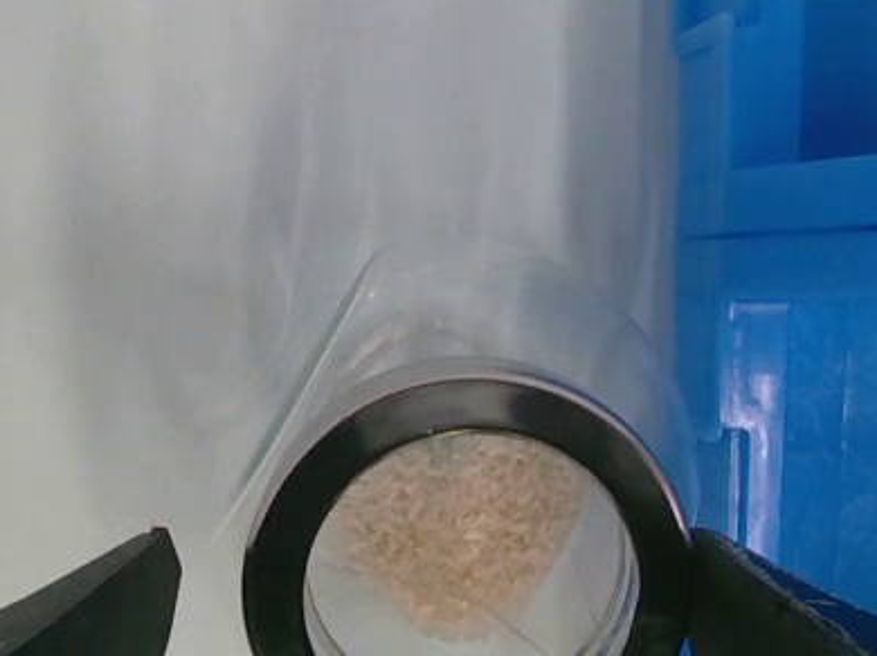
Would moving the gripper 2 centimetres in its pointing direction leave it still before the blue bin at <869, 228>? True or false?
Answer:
true
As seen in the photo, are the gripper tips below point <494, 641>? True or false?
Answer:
False.
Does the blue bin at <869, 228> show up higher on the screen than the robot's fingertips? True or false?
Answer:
True.
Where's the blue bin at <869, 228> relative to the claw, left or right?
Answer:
Right, I think.
